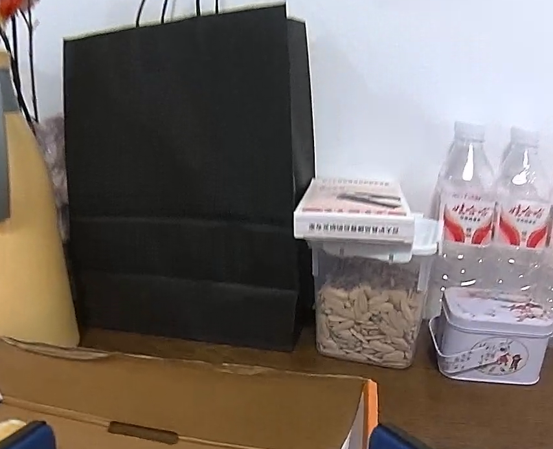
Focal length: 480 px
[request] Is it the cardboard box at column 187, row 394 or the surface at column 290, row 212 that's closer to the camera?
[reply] The cardboard box at column 187, row 394
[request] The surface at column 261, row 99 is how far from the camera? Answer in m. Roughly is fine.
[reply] ~0.42 metres
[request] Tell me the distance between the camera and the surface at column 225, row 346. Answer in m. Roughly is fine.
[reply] ~0.48 metres
